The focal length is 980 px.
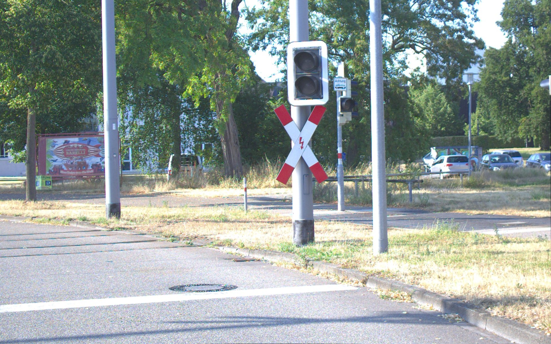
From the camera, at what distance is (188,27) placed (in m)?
33.2

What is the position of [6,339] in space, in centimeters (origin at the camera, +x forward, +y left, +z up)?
(824, 224, -143)

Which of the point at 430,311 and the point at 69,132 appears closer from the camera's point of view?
the point at 430,311

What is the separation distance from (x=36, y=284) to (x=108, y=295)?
156cm

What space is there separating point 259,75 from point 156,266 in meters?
27.7

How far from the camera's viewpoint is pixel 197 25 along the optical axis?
3125cm

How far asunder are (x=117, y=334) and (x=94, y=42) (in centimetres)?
2046

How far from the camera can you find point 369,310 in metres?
9.60

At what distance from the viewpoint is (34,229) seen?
21532mm

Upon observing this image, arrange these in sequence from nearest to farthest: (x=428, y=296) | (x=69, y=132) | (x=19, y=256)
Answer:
(x=428, y=296), (x=19, y=256), (x=69, y=132)

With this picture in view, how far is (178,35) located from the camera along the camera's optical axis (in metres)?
31.7

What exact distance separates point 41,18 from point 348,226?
11048mm

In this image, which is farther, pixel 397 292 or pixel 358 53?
pixel 358 53

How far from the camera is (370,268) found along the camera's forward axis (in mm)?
12155

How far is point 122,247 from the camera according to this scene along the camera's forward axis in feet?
55.8

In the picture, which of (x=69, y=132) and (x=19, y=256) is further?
(x=69, y=132)

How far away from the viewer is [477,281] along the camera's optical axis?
10562mm

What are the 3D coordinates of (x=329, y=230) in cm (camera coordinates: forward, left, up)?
(1991, -114, -124)

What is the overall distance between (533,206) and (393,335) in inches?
742

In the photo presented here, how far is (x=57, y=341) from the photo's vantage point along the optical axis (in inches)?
320

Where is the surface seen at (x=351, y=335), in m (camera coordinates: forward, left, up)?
(8.25, -0.65, -1.39)

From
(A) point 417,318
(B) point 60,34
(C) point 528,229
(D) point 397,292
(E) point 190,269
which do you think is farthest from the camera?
(B) point 60,34

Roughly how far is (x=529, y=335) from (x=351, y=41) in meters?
39.1
